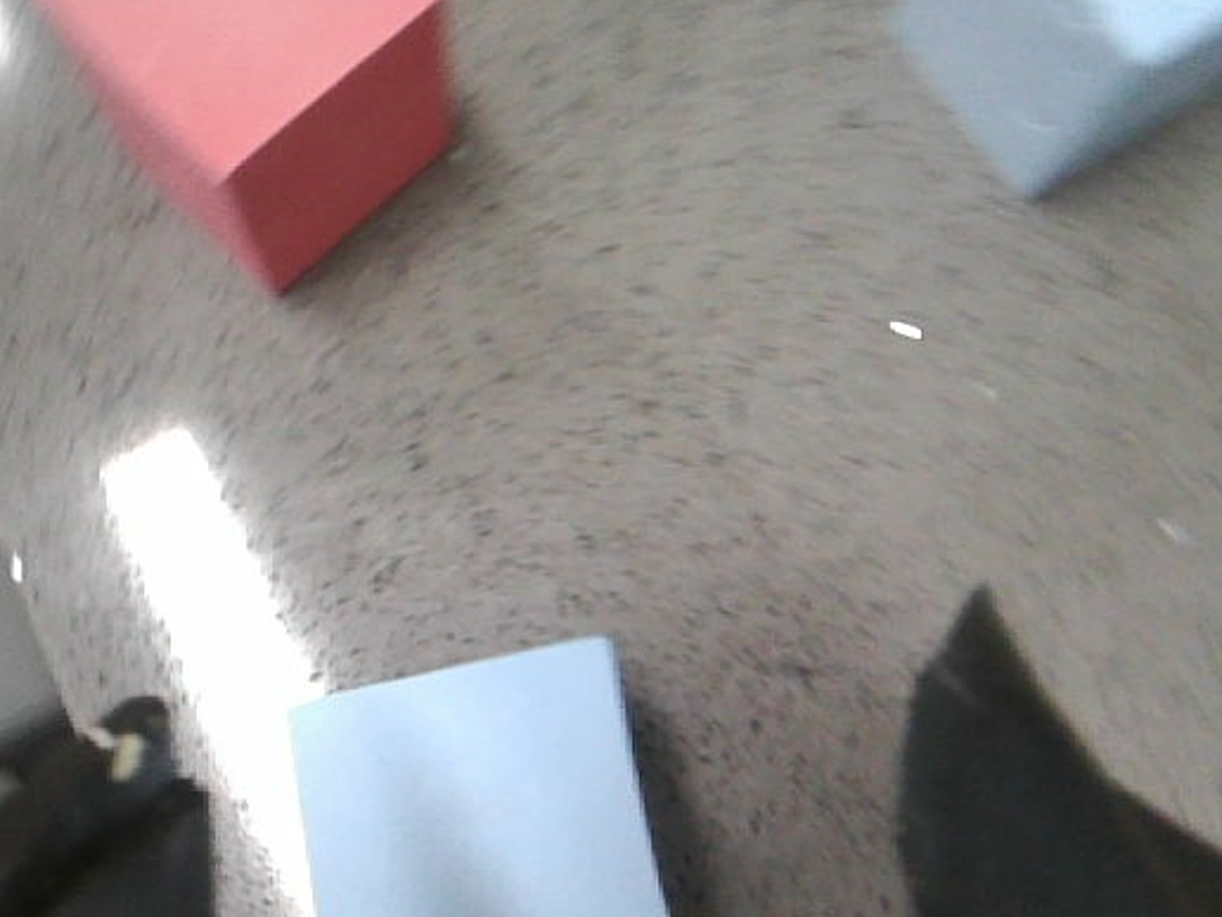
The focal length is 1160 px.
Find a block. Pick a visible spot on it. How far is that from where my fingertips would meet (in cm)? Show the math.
Where the fingertips would meet: pixel (553, 774), depth ≈ 11.7 cm
Block: pixel (474, 825), depth ≈ 19.6 cm
Forward = object depth − fingertip depth = 19.6 − 11.7 = 7.9 cm
Right of the fingertips ≈ -1.1 cm
Down from the fingertips ≈ 3.0 cm
Distance = √(forward² + right² + down²) = √(7.9² + (-1.1)² + 3.0²) = 8.5 cm
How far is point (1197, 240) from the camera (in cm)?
29.7
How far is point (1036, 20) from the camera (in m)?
0.262
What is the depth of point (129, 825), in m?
0.103
